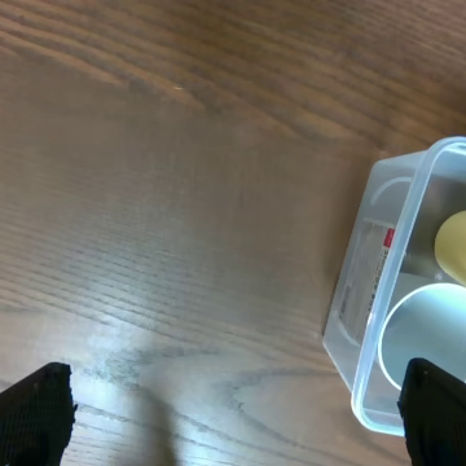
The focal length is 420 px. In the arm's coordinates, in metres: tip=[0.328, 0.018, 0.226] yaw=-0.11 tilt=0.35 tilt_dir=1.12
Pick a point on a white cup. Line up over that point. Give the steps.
White cup: at (439, 324)
Spot straight below the gripper: (189, 238)
Gap right in the image ≈ 0.175 m
Gap up in the image ≈ -0.053 m
Image right, in the arm's axes = (cos(yaw), sin(yaw)) = (cos(-0.11), sin(-0.11)) = (0.994, -0.110)
Image up, in the arm's axes = (-sin(yaw), cos(yaw)) = (0.110, 0.994)
Move = gap right × image right + gap up × image up = 0.175 × (0.994, -0.110) + (-0.053) × (0.110, 0.994) = (0.168, -0.072) m
New position = tip + move = (0.328, 0.018) + (0.168, -0.072) = (0.496, -0.054) m
Length of the move = √(0.168² + (-0.072)²) = 0.183 m
Lined up to begin with (within 0.02 m)? 0.183 ≥ 0.02, so no
